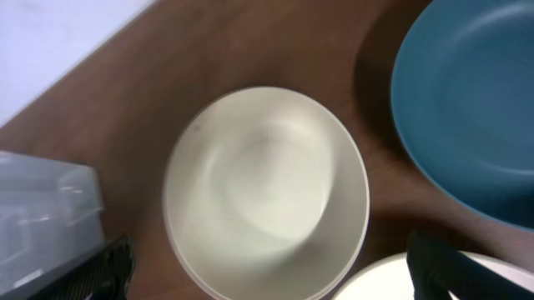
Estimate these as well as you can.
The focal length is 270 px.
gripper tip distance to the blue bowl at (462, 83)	23 cm
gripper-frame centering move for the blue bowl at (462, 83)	17 cm right, 3 cm up
